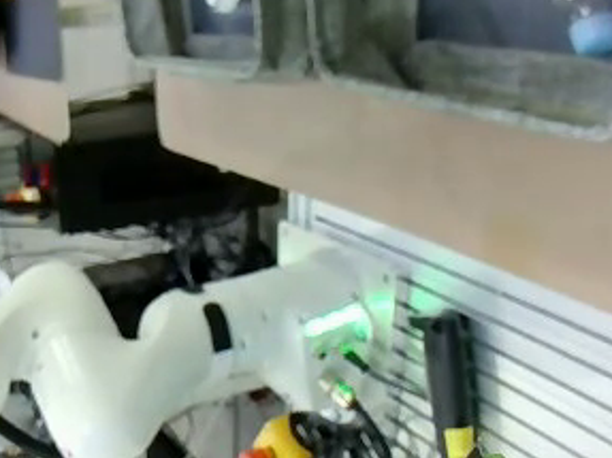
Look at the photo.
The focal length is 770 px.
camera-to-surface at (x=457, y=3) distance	53.3 cm.
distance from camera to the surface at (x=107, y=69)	316.8 cm.
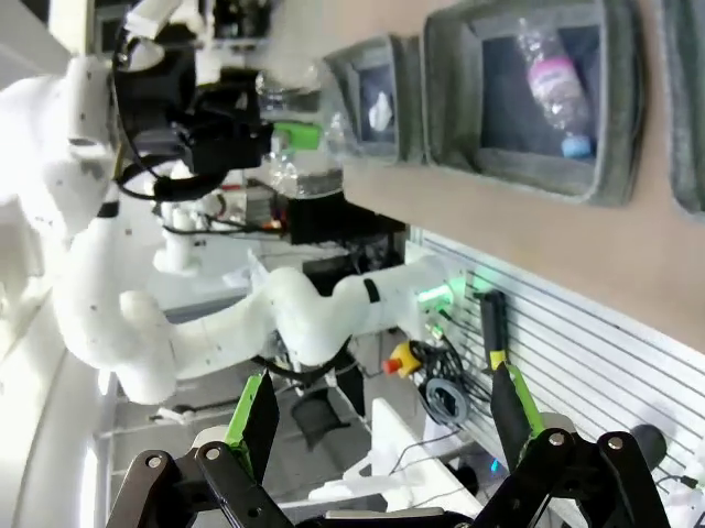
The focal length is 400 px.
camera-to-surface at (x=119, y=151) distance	28.2 cm.
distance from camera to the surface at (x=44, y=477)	175.3 cm.
